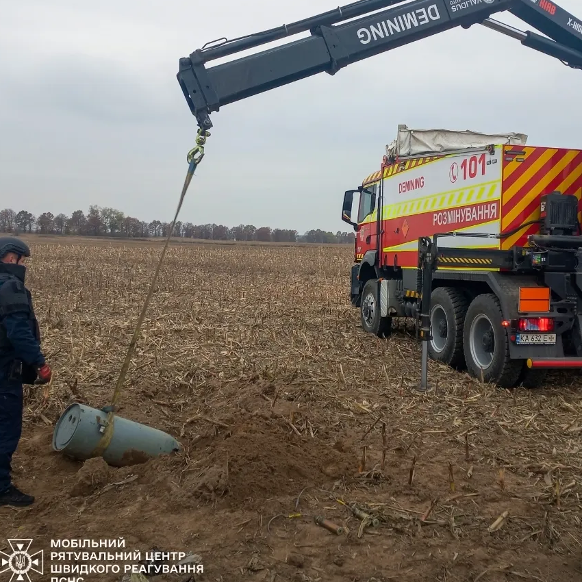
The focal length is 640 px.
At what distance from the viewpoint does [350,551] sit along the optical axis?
3.67m

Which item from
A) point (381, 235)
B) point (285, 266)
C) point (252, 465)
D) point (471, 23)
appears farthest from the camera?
point (285, 266)

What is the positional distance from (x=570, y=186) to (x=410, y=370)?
3.11 meters

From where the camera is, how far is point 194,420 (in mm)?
6067

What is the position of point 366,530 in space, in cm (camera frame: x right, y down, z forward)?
(46, 144, 392)

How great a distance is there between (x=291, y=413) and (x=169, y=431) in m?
1.11

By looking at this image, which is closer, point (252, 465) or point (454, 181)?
point (252, 465)

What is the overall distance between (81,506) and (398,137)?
830 cm

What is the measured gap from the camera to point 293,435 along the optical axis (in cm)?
536

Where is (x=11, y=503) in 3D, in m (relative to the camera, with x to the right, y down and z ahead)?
(-1.87, 1.42, 4.45)

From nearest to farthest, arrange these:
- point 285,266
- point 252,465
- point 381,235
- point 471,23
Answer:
point 252,465
point 471,23
point 381,235
point 285,266

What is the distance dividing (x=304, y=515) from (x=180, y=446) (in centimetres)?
151

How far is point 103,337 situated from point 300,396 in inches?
173

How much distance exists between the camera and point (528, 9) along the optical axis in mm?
7896

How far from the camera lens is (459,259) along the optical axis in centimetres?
832

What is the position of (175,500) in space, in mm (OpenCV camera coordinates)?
(-750, 1368, 4280)

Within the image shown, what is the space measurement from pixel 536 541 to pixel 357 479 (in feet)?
4.32

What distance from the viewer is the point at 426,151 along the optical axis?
10425 millimetres

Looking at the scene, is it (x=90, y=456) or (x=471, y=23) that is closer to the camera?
(x=90, y=456)

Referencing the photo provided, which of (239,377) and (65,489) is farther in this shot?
(239,377)

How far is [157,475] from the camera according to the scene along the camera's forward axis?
4.62 m

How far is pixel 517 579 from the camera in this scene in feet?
11.0

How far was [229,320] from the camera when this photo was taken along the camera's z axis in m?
12.3
